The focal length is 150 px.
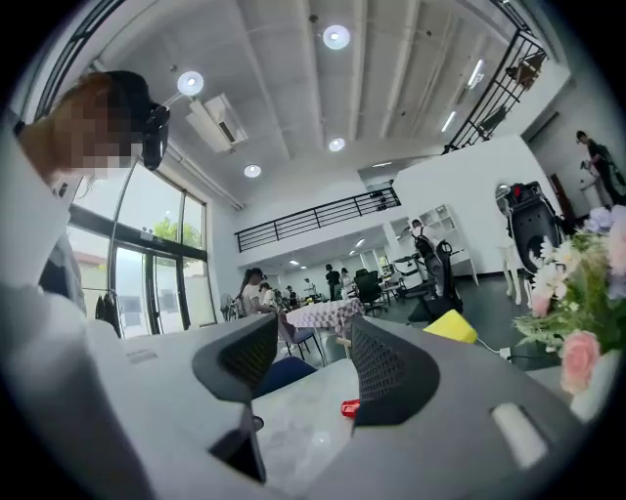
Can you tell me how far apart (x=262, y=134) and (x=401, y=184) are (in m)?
4.917

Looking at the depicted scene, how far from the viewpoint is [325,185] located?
5.303m

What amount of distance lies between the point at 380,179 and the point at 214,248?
22.995ft

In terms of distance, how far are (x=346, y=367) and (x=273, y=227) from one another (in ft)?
16.222

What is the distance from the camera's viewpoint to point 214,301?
3.433 m

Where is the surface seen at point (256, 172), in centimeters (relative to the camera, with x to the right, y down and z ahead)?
(-190.4, -236.5, 448.3)

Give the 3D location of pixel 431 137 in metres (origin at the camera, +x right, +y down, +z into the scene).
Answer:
(5.930, -5.312, 5.217)

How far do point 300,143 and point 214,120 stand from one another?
3.261m

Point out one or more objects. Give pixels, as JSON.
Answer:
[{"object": "red cup", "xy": [350, 407]}]

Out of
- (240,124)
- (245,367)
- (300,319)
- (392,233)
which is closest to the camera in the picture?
(245,367)

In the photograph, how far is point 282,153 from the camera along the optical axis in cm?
513.8

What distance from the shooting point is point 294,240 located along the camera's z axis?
4.801m

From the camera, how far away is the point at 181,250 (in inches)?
114.03

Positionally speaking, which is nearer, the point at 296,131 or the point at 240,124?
the point at 240,124

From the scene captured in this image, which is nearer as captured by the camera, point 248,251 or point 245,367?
point 245,367

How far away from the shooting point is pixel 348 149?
18.240 ft

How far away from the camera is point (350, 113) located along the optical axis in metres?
4.310

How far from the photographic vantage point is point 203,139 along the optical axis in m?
2.859
